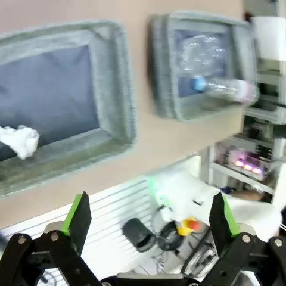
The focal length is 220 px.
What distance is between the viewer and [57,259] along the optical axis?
0.278ft

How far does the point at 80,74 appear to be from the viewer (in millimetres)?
373

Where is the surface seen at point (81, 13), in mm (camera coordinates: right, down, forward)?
(-113, -247, 349)

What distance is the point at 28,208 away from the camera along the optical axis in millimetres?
368

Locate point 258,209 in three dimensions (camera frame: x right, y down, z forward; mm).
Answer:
(312, 175, 504)

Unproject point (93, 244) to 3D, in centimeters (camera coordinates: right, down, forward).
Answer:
(-16.8, 34.7, 67.1)

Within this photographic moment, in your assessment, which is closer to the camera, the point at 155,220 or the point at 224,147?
the point at 155,220

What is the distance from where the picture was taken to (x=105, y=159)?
14.45 inches

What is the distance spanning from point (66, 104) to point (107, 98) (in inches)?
3.11

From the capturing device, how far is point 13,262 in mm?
77

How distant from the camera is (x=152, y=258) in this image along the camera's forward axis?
2.861 feet

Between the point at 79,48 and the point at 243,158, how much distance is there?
162.1cm

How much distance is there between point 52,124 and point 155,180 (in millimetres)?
411

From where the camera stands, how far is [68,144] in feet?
1.297

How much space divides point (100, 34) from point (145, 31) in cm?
13.0

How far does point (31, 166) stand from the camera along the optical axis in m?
0.346

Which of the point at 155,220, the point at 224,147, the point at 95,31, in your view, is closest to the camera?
the point at 95,31

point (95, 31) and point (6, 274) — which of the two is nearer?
point (6, 274)

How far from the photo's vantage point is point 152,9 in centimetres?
41.0

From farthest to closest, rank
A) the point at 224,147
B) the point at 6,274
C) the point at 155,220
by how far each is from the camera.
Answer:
the point at 224,147
the point at 155,220
the point at 6,274

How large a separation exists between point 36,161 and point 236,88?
1.418 feet

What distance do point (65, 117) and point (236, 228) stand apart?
35.4 cm

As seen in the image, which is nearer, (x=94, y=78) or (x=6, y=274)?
(x=6, y=274)
